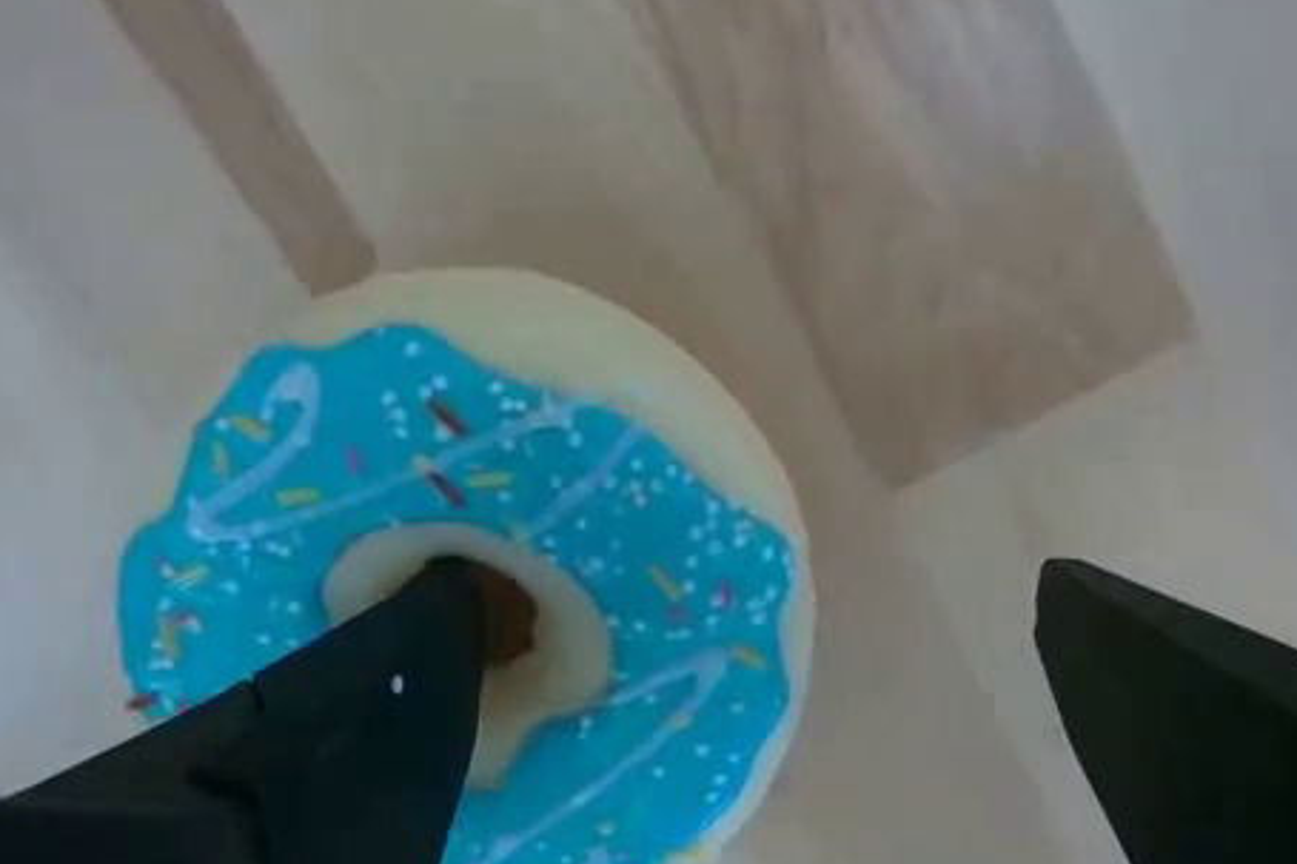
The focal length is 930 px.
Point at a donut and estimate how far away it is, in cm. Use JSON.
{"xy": [468, 417], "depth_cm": 9.7}
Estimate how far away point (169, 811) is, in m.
0.05
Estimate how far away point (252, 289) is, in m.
0.12
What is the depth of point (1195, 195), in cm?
11.6
